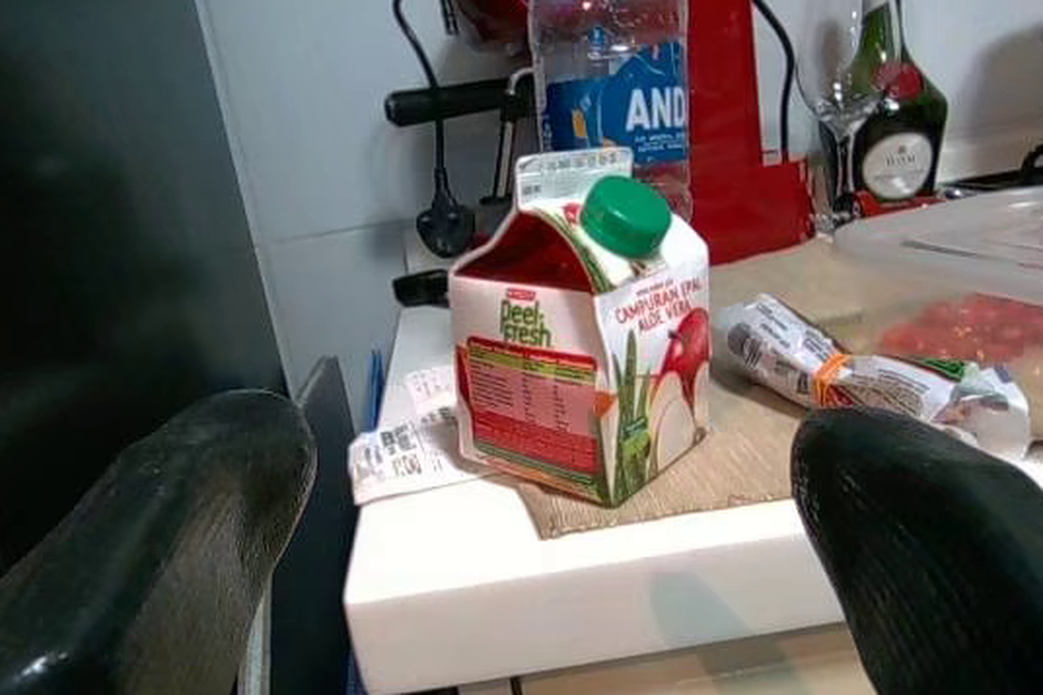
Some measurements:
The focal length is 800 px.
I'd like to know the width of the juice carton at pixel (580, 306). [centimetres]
8.5 cm.
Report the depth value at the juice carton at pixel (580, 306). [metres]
0.230 m.
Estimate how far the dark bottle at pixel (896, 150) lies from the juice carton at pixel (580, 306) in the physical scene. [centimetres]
54.6 cm.
